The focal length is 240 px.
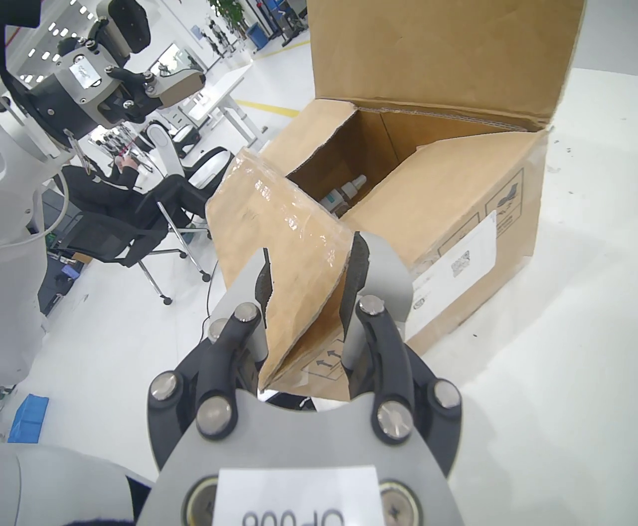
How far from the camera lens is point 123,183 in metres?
1.475

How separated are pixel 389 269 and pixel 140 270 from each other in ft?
9.933

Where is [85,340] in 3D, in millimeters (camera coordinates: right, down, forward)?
(-2403, 919, 2390)

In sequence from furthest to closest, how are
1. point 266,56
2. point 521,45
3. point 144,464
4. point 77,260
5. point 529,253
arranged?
point 266,56, point 77,260, point 144,464, point 529,253, point 521,45

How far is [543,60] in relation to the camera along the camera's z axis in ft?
0.406

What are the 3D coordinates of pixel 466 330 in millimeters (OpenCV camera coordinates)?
(153, 77, 231)

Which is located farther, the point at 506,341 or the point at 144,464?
the point at 144,464

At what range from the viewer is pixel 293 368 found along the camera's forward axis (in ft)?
0.490

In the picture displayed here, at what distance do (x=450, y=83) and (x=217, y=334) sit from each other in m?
0.238

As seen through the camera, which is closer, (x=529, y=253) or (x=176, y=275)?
(x=529, y=253)

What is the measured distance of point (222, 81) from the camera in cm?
204.1

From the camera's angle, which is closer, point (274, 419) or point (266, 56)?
point (274, 419)

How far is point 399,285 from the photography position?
0.095 metres

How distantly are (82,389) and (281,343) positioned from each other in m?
2.936

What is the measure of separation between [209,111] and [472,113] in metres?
2.044

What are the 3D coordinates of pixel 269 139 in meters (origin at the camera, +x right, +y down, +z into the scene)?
(-0.445, -1.179, 2.447)

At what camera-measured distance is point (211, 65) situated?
5.194m

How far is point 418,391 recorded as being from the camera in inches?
2.69

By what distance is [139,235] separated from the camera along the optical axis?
1.480 metres

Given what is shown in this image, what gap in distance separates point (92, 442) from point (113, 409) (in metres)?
0.289

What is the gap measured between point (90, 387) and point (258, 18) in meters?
6.230

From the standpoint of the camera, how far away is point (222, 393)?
0.061 m

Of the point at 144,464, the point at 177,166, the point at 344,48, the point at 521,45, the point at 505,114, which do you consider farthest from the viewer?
the point at 177,166
